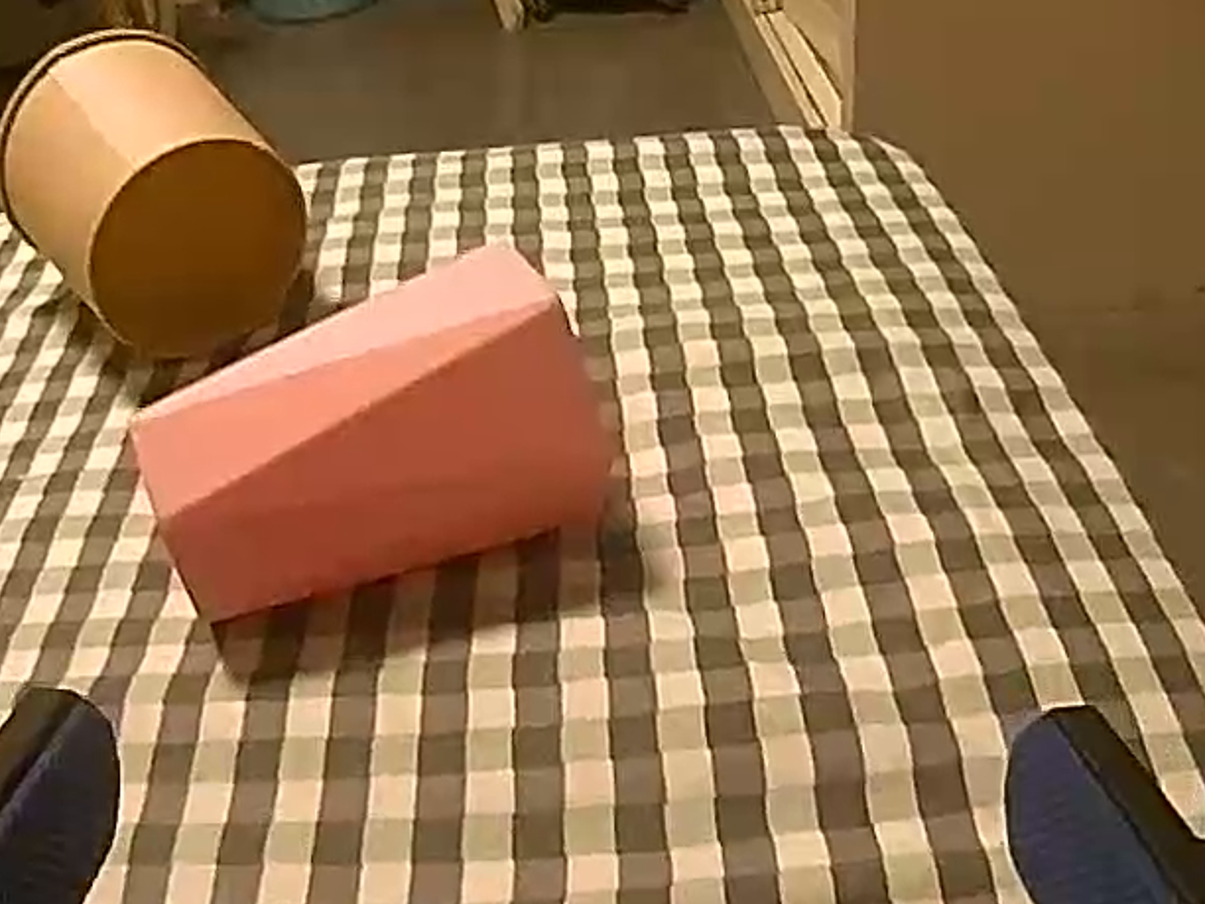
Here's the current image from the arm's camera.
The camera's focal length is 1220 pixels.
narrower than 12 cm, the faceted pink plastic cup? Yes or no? Yes.
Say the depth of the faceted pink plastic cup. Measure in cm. Maybe 24.6 cm.
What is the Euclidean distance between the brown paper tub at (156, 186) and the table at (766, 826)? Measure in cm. Roughly 23.7 cm in a straight line.
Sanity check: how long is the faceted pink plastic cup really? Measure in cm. It measures roughly 9.6 cm.
